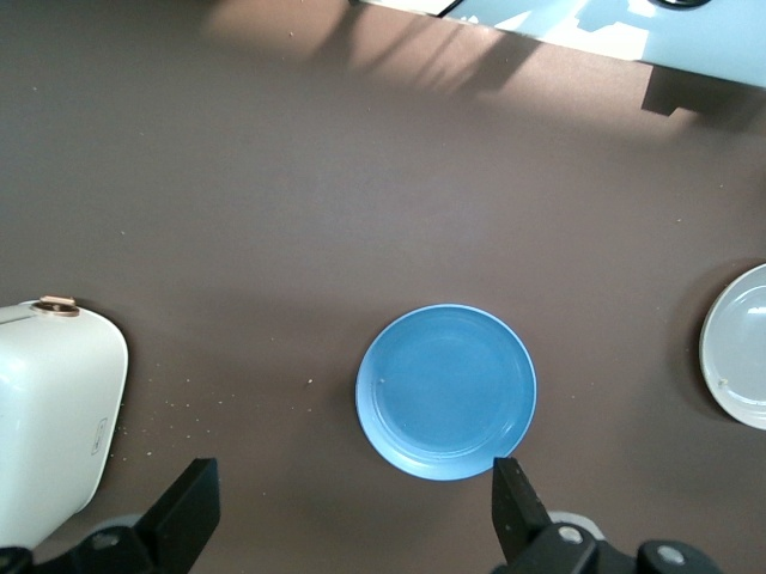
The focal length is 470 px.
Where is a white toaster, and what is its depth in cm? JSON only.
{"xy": [62, 353], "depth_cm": 39.6}
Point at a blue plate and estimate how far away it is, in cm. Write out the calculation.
Pixel: (445, 382)
Edge pixels: (357, 392), (535, 392)
Size in pixels = 535 - 357 = 178 px
True size ≈ 19.8 cm
Distance from the camera = focal length * true size / size in pixels = 470 * 19.8 / 178 = 52.3 cm
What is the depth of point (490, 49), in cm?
50.6
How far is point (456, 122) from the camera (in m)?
0.509
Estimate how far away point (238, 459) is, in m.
0.525
